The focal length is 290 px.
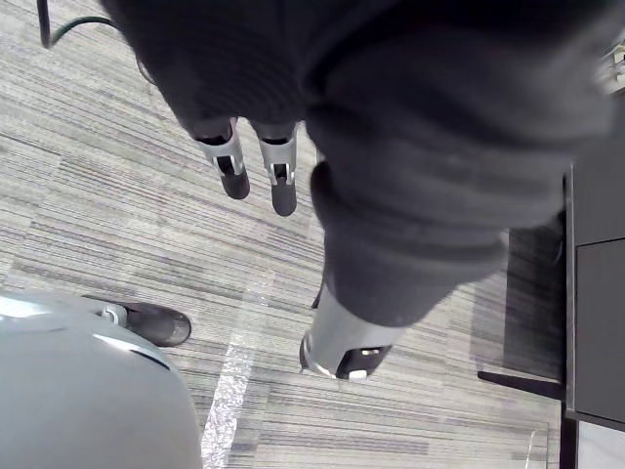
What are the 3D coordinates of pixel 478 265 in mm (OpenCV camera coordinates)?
(35, 5, 66)

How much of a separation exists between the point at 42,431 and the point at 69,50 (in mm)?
682

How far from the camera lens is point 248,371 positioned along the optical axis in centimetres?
60.4

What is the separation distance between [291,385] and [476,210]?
2.170 ft

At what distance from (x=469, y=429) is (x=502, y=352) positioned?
26.5 centimetres

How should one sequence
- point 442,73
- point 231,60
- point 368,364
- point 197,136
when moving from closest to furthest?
point 442,73, point 231,60, point 368,364, point 197,136

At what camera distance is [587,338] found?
28.19 inches

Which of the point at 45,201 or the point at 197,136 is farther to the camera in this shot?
the point at 45,201

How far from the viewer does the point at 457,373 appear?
2.772ft

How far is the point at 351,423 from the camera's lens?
0.684m

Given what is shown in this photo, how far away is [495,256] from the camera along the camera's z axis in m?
0.067

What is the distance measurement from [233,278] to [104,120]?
379mm

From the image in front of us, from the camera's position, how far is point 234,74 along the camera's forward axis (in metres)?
0.074

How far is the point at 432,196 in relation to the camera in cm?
5.7

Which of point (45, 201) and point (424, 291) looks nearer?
point (424, 291)

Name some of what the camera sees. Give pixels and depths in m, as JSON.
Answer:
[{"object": "floor", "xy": [118, 194], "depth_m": 0.538}]

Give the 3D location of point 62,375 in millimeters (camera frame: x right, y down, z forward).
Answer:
(-136, 69, 155)

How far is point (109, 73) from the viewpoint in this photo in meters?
0.560
